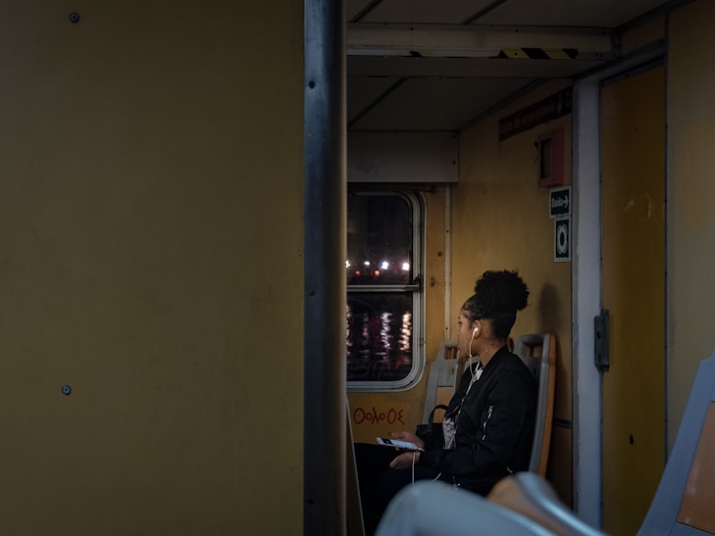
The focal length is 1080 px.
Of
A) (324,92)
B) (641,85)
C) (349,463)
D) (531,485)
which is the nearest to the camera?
(531,485)

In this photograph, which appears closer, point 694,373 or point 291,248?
point 291,248

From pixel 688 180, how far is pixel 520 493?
12.0ft

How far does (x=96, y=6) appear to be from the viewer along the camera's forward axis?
3063mm

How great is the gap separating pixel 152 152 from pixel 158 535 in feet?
3.51

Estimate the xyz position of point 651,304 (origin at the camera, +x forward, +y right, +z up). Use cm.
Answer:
(506, 138, -17)

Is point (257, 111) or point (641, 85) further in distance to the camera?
point (641, 85)

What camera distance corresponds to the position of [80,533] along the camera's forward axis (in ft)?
9.92

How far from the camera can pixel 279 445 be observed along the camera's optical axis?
3.04 metres

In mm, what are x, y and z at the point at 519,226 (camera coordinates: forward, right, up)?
(6795, 1017, 259)

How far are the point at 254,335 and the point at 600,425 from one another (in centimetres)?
314

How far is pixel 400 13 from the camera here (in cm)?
510

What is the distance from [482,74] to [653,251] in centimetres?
158

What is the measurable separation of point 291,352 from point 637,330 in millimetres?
2678

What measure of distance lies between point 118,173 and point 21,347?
55cm

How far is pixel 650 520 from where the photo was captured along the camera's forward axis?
14.3 ft

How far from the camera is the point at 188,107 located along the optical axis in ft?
10.1

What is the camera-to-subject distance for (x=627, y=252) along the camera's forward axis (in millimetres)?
5380

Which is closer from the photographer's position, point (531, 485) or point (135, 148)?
point (531, 485)

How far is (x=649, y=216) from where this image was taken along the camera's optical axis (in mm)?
5090

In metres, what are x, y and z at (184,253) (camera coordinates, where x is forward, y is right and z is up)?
(3.07, -0.49, 0.04)

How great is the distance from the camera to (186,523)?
3.04m

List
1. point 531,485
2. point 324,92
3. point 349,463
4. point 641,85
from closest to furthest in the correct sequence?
point 531,485 → point 324,92 → point 349,463 → point 641,85
